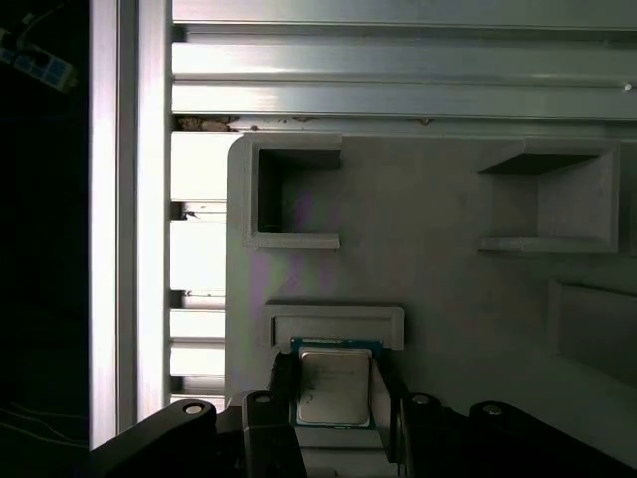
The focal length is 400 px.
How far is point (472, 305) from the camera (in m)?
0.17
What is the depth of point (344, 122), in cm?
17.9
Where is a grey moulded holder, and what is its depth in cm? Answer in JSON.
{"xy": [275, 159], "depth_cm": 15.2}
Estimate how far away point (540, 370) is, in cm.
17.1
